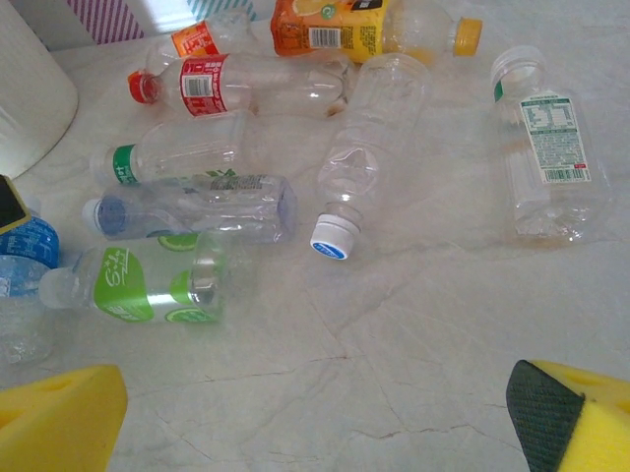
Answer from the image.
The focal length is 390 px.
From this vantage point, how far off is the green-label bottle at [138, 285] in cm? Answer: 25.7 cm.
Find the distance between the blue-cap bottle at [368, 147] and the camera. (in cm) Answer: 27.7 cm.
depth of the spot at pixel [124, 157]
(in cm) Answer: 34.6 cm.
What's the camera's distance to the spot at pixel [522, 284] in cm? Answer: 25.8 cm.
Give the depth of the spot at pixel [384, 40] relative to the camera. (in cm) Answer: 35.6 cm.
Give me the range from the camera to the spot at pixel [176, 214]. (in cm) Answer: 30.1 cm.
